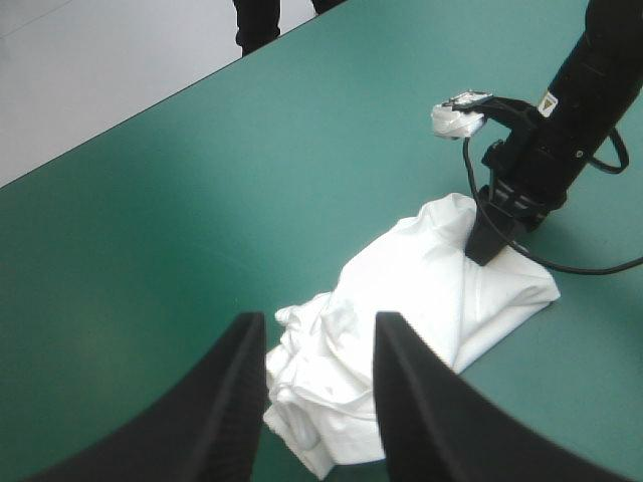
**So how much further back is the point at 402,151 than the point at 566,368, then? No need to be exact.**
130 millimetres

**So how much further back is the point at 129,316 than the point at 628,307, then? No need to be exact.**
88 millimetres

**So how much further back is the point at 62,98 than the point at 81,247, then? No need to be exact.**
1364 millimetres

